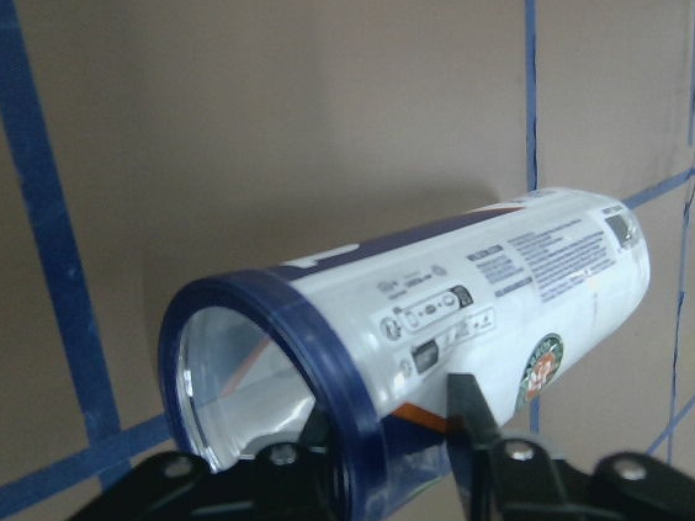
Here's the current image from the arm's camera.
> From where this photo was taken, how far away is the surface at column 68, row 483?
15.7 cm
> From where this photo was taken, how far away is the surface at column 574, row 158?
32.9 cm
> From where this photo was taken, how far away is the surface at column 215, row 343?
16.7 cm
